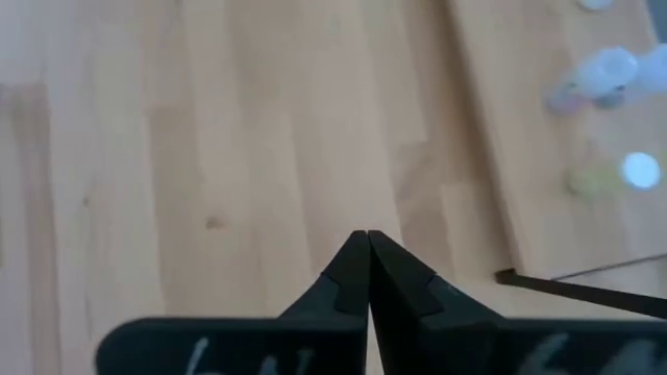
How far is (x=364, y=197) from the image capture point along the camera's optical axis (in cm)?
34.0

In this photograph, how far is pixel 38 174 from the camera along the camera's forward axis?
325mm

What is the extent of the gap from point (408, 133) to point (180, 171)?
0.234m

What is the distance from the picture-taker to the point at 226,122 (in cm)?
34.2

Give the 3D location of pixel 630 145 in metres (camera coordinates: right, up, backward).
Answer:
(0.281, 0.036, -0.311)

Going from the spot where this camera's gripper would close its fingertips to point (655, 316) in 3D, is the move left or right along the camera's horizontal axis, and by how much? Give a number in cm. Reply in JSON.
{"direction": "right", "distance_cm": 16.5}

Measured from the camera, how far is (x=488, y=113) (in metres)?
0.312

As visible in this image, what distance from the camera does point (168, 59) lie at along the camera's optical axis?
0.348m

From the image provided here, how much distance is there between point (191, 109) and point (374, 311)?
0.316 meters

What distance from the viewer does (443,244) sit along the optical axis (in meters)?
0.337

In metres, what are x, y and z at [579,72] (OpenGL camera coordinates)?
(0.208, 0.093, -0.276)

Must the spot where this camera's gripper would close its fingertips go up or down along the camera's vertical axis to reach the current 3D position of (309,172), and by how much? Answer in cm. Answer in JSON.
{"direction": "up", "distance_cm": 3.0}

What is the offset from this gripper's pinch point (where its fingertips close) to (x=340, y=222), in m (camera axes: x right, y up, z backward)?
(0.000, -0.020, -0.226)

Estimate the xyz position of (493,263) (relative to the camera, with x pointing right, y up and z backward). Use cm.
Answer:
(16.5, -8.0, -33.7)

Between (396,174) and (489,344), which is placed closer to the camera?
(489,344)

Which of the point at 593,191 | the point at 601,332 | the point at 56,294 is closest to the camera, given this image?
the point at 601,332

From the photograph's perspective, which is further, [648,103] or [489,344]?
[648,103]

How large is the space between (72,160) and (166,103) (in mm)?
106

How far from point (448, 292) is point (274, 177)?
285 millimetres

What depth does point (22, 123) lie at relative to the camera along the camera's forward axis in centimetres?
33.1

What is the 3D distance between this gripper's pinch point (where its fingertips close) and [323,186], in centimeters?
23.1

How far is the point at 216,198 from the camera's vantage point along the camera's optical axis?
331 millimetres

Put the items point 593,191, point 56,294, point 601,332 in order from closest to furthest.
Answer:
point 601,332 → point 593,191 → point 56,294

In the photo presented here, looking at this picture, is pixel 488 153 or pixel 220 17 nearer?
pixel 488 153

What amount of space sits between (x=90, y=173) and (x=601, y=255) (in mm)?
484

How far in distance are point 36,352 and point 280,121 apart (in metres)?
0.311

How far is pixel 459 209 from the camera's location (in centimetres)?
34.3
